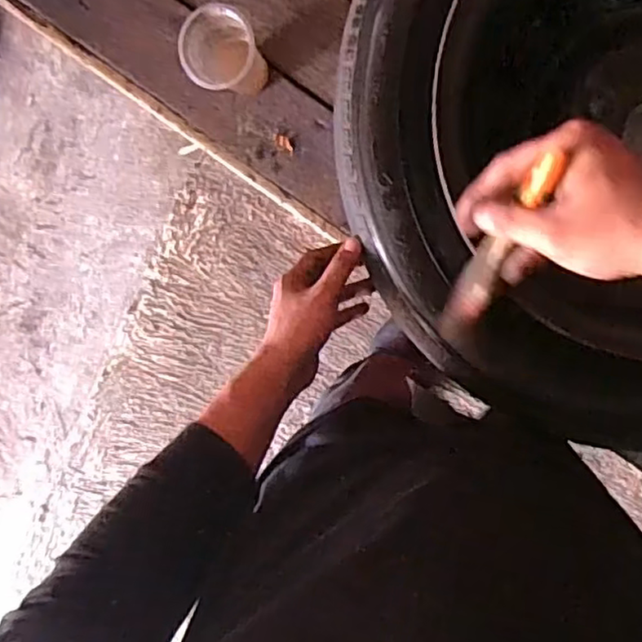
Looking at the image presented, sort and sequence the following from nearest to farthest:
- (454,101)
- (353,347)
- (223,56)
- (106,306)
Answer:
(454,101) < (223,56) < (353,347) < (106,306)

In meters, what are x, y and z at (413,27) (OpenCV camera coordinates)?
(0.074, -0.219, 0.505)

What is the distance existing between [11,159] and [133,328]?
0.518 meters

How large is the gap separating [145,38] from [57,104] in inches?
36.42

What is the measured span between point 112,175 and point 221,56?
93.4 cm

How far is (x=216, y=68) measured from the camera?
0.693 meters

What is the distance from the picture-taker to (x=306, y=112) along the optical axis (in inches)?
27.43

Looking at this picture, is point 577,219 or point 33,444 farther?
point 33,444

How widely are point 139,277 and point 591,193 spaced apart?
1.262 metres

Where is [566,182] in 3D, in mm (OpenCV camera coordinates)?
(142, -77, 360)

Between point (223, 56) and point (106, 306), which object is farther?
point (106, 306)

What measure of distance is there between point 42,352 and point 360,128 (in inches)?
53.07

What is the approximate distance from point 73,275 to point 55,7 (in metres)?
0.924

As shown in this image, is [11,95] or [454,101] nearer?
[454,101]

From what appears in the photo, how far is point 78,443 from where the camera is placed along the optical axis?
1507 millimetres

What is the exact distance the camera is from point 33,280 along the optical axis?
64.35 inches

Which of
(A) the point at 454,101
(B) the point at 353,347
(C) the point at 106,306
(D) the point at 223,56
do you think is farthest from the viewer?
(C) the point at 106,306

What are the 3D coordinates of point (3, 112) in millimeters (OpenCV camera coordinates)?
(-714, -462, 1595)

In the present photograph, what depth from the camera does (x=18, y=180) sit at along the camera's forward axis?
5.311 ft

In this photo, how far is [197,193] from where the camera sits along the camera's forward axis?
1.405m

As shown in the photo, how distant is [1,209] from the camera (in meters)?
1.638

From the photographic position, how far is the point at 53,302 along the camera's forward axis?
1.626 meters

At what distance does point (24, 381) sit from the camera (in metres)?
1.655
